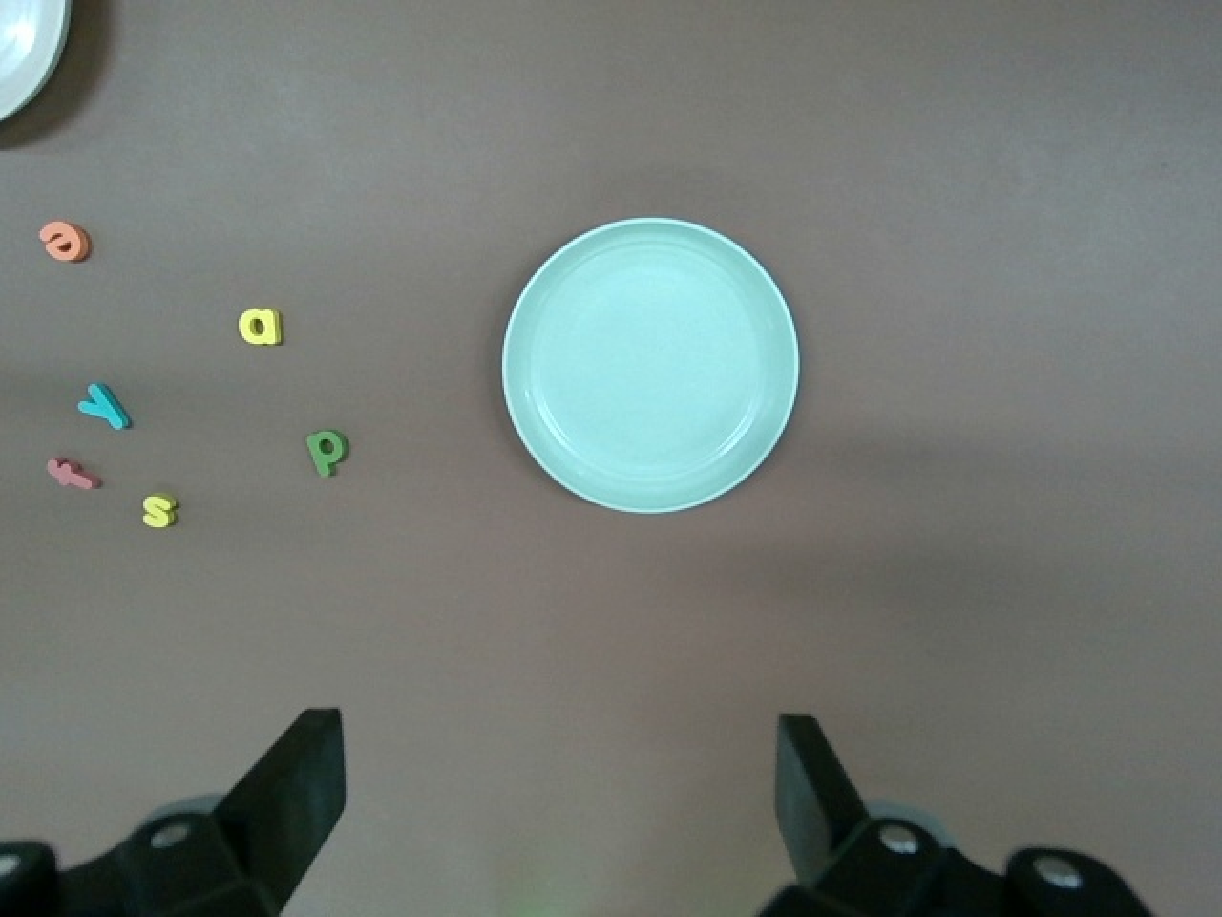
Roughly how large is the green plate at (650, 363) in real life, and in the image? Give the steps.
Actual size ~ 19.9 cm
Opposite edges: (503, 365), (799, 365)
Size in the image = 799 - 503 = 296 px
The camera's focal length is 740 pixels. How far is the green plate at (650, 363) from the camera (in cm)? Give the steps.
Depth = focal length * actual size / size in the image = 740 * 19.9 / 296 = 49.7 cm
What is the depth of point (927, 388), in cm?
52.3
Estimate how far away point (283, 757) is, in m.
0.127
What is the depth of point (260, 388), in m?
0.528
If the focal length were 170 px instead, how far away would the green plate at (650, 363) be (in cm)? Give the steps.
Depth = focal length * actual size / size in the image = 170 * 19.9 / 296 = 11.4 cm
